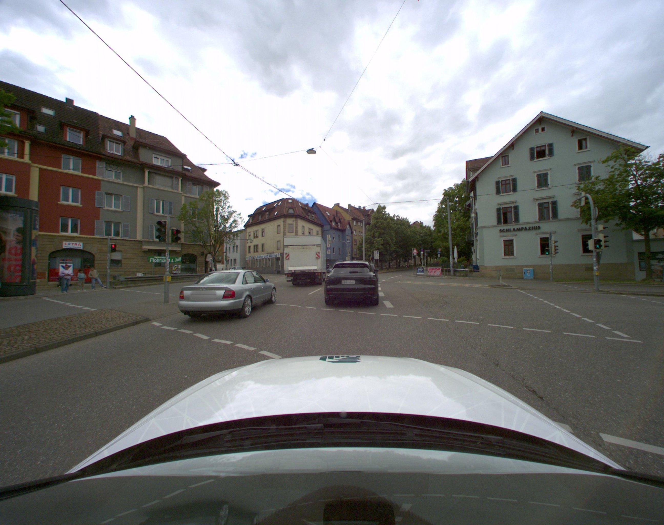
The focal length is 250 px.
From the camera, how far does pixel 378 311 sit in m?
7.89

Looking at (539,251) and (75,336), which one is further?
(539,251)

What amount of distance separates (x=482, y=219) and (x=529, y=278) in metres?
7.66

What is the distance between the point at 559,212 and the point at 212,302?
31627mm

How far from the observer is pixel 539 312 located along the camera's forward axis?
24.6 feet

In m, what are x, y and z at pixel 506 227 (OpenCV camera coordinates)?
(18.34, -3.55, 26.76)

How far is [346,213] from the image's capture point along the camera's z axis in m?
68.7

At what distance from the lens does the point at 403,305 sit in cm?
873

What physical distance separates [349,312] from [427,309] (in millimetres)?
2528

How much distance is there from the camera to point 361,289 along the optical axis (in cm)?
819

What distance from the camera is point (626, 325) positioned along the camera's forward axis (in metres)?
5.88

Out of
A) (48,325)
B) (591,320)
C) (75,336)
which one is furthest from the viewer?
(591,320)

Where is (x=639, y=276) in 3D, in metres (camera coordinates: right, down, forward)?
(26.28, 1.29, 21.55)

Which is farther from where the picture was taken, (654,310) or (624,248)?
(624,248)

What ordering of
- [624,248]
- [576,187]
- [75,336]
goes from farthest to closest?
[576,187]
[624,248]
[75,336]

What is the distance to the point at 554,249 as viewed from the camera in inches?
847

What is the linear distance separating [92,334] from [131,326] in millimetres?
865

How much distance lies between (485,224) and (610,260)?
34.6 ft

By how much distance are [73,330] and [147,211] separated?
31300mm

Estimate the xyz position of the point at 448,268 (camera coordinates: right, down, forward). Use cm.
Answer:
(1230, 84, 2729)

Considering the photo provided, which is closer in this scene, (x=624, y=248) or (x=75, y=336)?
(x=75, y=336)

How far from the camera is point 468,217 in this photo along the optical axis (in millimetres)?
51170

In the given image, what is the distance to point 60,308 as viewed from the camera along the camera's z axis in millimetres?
9209
